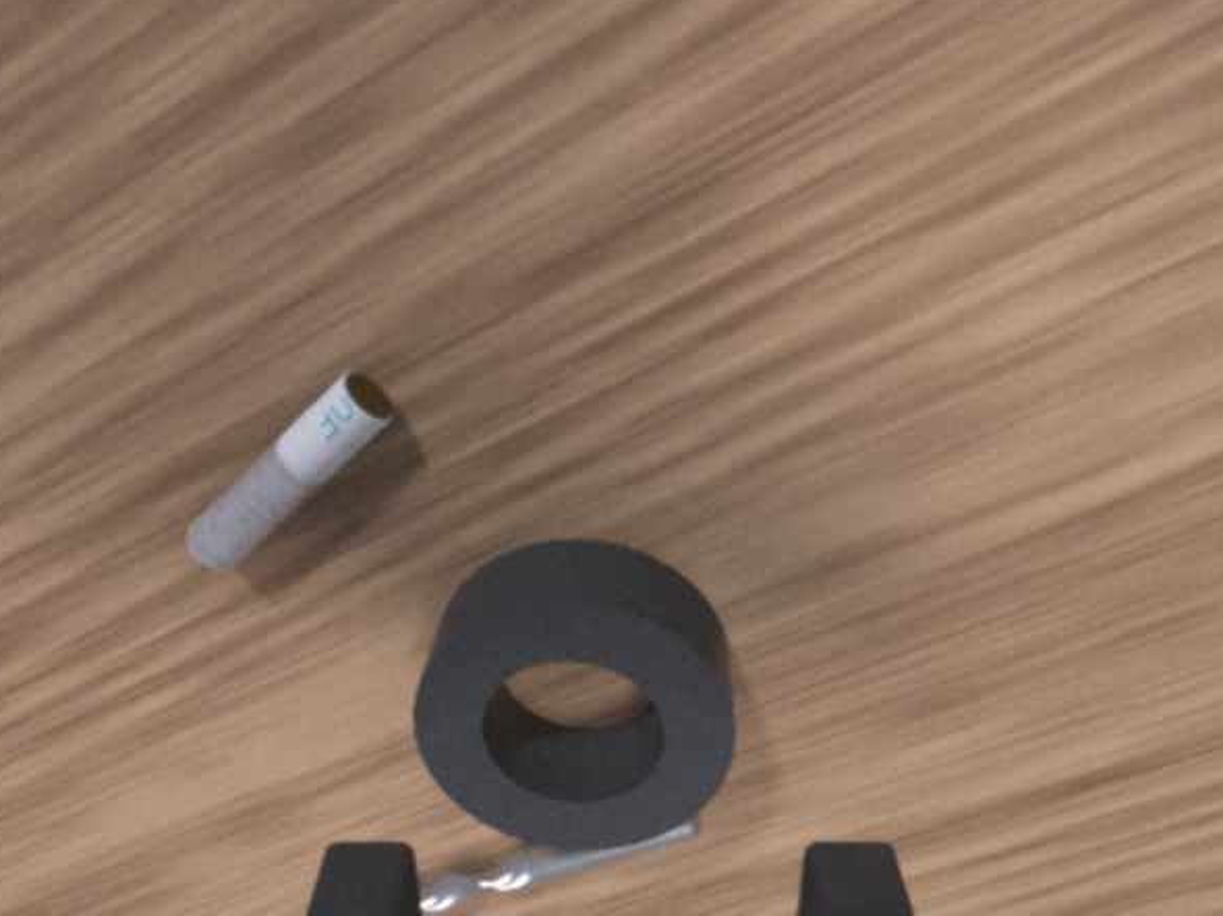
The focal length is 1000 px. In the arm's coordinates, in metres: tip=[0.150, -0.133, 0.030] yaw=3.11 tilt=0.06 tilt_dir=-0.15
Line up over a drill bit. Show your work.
Drill bit: at (539, 867)
Spot straight below the gripper: (625, 659)
Gap right in the image ≈ -0.018 m
Gap up in the image ≈ -0.065 m
Image right, in the arm's axes = (cos(yaw), sin(yaw)) = (cos(3.11), sin(3.11)) = (-1.000, 0.032)
Image up, in the arm's axes = (-sin(yaw), cos(yaw)) = (-0.032, -1.000)
Move = gap right × image right + gap up × image up = -0.018 × (-1.000, 0.032) + (-0.065) × (-0.032, -1.000) = (0.020, 0.064) m
Target = tip + move = (0.150, -0.133) + (0.020, 0.064) = (0.170, -0.069) m
Distance to move = √(0.020² + 0.064²) = 0.067 m
Lined up before the move (within 0.02 m)? 0.067 ≥ 0.02, so no
